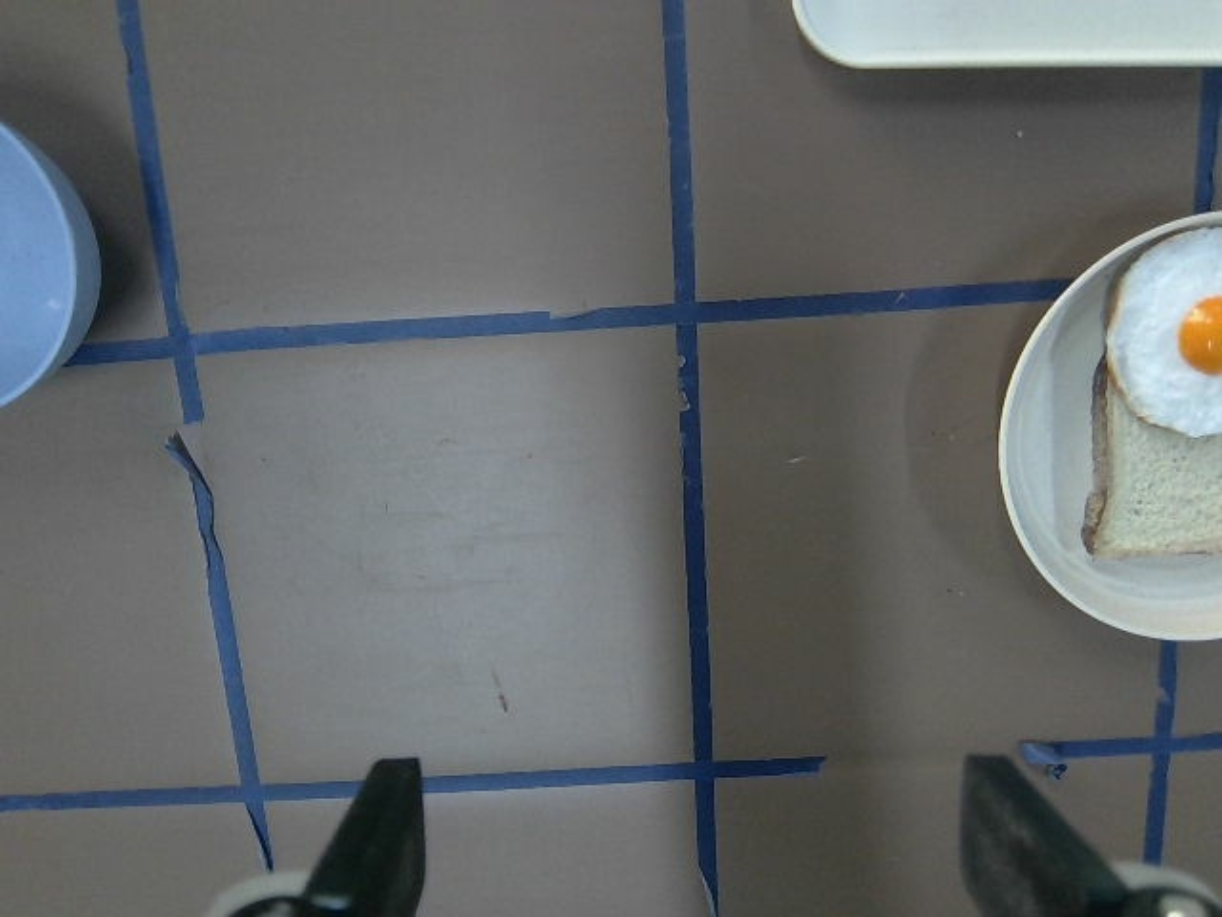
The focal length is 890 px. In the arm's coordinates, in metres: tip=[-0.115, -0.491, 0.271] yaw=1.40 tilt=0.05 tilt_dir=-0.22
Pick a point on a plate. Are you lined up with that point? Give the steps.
Plate: at (1152, 597)
Where the gripper would land: (646, 485)
Gap right in the image: about 0.248 m
Gap up in the image: about -0.060 m
Image right, in the arm's axes = (cos(yaw), sin(yaw)) = (cos(1.40), sin(1.40)) = (0.170, 0.985)
Image up, in the arm's axes = (-sin(yaw), cos(yaw)) = (-0.985, 0.170)
Move = gap right * image right + gap up * image up = 0.248 * (0.170, 0.985) + (-0.060) * (-0.985, 0.170) = (0.101, 0.234) m
Target = tip + move = (-0.115, -0.491) + (0.101, 0.234) = (-0.014, -0.257) m
Distance to move = sqrt(0.101^2 + 0.234^2) = 0.255 m
Lined up (within 0.02 m)? 0.255 >= 0.02, so no
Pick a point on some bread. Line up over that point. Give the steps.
Bread: at (1156, 497)
Where the gripper would land: (646, 485)
Gap right in the image: about 0.239 m
Gap up in the image: about -0.008 m
Image right, in the arm's axes = (cos(yaw), sin(yaw)) = (cos(1.40), sin(1.40)) = (0.170, 0.985)
Image up, in the arm's axes = (-sin(yaw), cos(yaw)) = (-0.985, 0.170)
Move = gap right * image right + gap up * image up = 0.239 * (0.170, 0.985) + (-0.008) * (-0.985, 0.170) = (0.049, 0.234) m
Target = tip + move = (-0.115, -0.491) + (0.049, 0.234) = (-0.066, -0.257) m
Distance to move = sqrt(0.049^2 + 0.234^2) = 0.239 m
Lined up already (within 0.02 m)? 0.239 >= 0.02, so no
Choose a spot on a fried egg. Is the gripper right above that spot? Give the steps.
Fried egg: at (1165, 323)
Where the gripper would land: (646, 485)
Gap right in the image: about 0.229 m
Gap up in the image: about 0.074 m
Image right, in the arm's axes = (cos(yaw), sin(yaw)) = (cos(1.40), sin(1.40)) = (0.170, 0.985)
Image up, in the arm's axes = (-sin(yaw), cos(yaw)) = (-0.985, 0.170)
Move = gap right * image right + gap up * image up = 0.229 * (0.170, 0.985) + 0.074 * (-0.985, 0.170) = (-0.034, 0.238) m
Target = tip + move = (-0.115, -0.491) + (-0.034, 0.238) = (-0.149, -0.253) m
Distance to move = sqrt((-0.034)^2 + 0.238^2) = 0.240 m
Lined up (within 0.02 m)? 0.240 >= 0.02, so no
